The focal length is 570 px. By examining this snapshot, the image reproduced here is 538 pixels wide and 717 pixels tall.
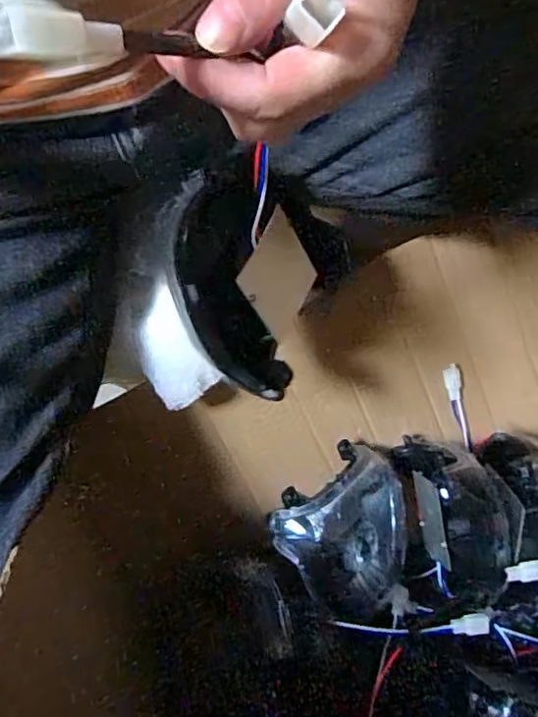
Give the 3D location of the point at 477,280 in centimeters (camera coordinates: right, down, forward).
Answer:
(18.3, -6.8, 50.2)

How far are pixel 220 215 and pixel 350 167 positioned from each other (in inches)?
3.86

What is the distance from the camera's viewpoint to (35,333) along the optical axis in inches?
13.72

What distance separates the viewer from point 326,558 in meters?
0.465

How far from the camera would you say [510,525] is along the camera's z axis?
44.4 cm

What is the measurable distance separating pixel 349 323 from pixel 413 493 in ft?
0.544

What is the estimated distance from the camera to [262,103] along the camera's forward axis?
173 millimetres

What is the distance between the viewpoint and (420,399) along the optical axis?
21.29 inches

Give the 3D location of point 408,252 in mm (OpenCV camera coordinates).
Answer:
(122, -92, 499)

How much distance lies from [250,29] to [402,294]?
0.368m

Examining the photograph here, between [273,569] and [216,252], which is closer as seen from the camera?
[216,252]

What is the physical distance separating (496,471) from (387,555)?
0.116 metres

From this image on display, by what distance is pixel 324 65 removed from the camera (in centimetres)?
17.0

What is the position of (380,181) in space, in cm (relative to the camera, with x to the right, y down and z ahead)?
(7.3, -11.6, 37.3)

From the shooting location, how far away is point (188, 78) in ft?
0.552

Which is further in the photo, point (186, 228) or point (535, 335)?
point (535, 335)

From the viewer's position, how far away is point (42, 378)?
13.82 inches

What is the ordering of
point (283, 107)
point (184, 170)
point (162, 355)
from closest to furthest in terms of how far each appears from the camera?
point (283, 107) → point (184, 170) → point (162, 355)

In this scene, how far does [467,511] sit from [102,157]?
0.368 metres

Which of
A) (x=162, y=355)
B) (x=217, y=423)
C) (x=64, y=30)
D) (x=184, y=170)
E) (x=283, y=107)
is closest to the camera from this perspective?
(x=64, y=30)

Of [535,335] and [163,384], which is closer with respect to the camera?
[163,384]

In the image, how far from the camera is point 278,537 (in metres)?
0.441

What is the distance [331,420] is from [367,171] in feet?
0.773
